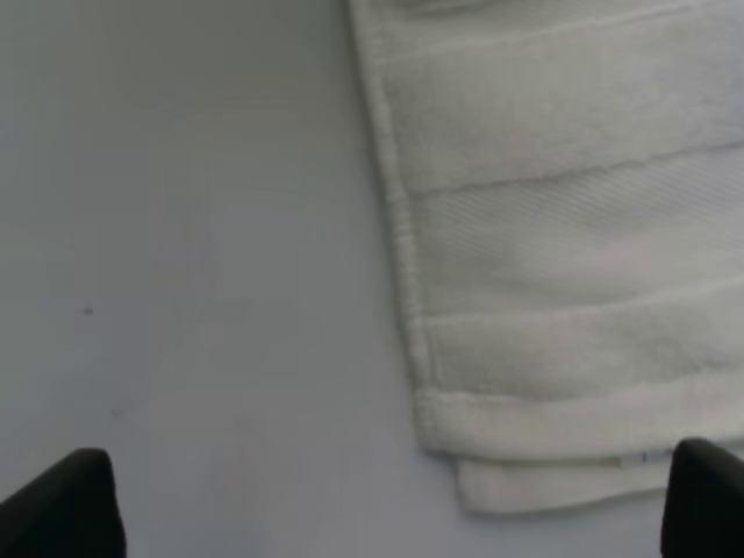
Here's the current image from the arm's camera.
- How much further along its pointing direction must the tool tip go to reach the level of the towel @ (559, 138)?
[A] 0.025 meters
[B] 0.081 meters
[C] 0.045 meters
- C
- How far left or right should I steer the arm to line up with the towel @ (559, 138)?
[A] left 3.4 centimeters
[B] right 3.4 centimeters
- B
